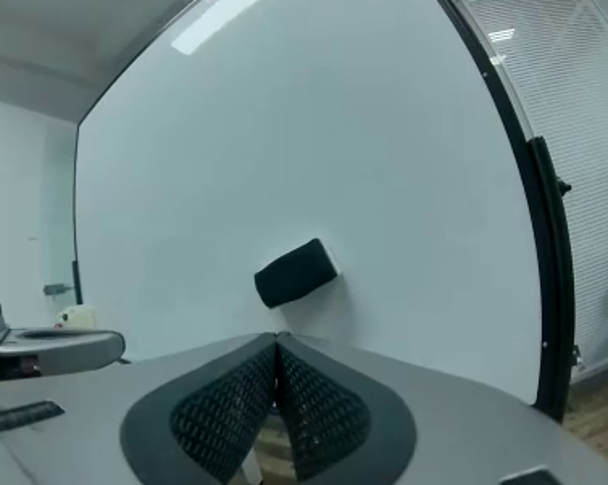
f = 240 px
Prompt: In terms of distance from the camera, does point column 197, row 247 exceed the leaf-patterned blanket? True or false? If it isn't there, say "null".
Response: null

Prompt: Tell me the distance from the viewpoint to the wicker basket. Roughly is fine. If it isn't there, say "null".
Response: null

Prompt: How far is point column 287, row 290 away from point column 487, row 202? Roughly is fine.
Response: 25 cm

